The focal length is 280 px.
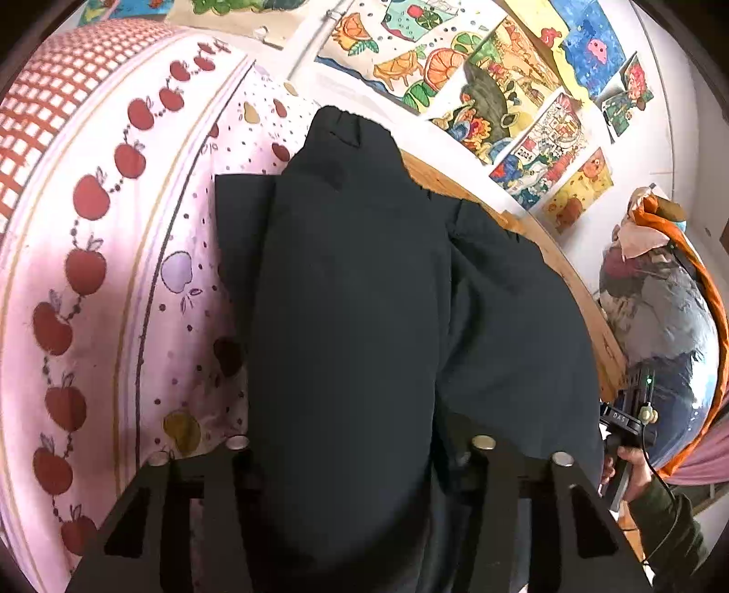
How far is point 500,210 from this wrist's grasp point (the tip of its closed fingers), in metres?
0.853

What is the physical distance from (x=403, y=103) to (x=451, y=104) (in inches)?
4.51

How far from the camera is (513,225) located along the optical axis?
70.6cm

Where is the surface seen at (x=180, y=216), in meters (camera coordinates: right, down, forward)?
(-0.078, -0.044, 0.098)

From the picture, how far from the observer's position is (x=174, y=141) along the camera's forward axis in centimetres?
9.1

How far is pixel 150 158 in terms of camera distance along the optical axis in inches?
3.17

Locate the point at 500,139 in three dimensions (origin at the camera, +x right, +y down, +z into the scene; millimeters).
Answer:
(356, -452, 541)

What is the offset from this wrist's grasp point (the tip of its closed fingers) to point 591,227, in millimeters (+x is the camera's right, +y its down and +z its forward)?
(1042, -441, 762)

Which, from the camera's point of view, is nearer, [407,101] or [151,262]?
[151,262]

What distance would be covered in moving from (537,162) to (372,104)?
52.3 centimetres

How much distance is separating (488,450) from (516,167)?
2.703ft

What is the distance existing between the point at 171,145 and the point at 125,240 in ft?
0.178

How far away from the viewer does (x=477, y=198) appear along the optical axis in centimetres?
63.6

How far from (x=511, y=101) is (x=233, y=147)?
2.209 ft

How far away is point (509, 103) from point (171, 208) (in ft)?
2.373

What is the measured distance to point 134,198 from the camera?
0.249ft

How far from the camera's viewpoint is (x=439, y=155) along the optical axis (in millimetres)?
572

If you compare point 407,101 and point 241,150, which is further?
point 407,101

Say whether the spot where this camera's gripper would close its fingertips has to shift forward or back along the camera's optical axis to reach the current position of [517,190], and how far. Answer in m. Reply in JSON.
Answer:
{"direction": "forward", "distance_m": 0.562}

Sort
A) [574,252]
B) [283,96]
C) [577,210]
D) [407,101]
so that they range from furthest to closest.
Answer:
1. [574,252]
2. [577,210]
3. [407,101]
4. [283,96]

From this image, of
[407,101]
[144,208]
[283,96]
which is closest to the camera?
[144,208]

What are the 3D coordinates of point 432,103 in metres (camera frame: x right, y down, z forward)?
(0.153, -0.454, 0.453)

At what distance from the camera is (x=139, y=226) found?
0.079m

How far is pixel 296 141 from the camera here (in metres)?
0.188

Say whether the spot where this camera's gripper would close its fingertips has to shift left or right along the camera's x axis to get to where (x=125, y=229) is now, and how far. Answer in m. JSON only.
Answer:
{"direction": "left", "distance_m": 0.087}

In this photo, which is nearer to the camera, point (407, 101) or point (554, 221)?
point (407, 101)

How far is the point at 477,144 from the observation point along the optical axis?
21.87 inches
